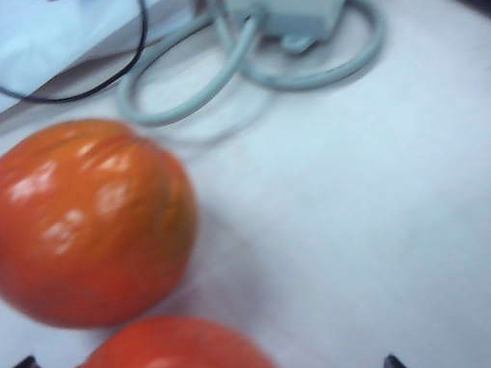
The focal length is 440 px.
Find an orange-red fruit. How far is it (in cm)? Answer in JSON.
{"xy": [86, 221], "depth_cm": 13.2}
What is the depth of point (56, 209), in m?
0.13
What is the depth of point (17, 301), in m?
0.14
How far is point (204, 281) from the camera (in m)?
0.19
